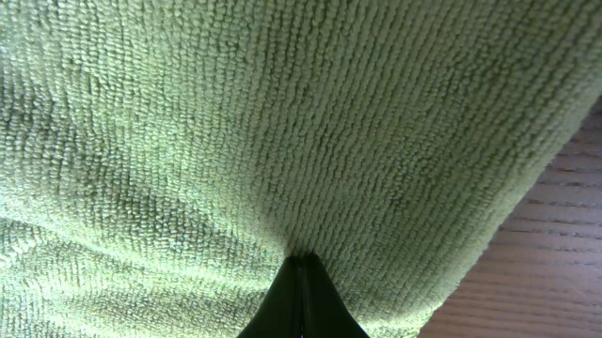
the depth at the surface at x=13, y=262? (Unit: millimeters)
94 millimeters
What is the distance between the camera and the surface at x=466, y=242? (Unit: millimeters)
76 millimeters
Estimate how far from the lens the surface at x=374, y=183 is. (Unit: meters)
0.072 meters
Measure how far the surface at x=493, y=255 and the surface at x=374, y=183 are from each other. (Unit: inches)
1.9 inches
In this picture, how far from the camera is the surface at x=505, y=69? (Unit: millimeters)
57 millimeters
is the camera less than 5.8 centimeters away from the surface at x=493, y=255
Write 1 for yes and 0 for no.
0
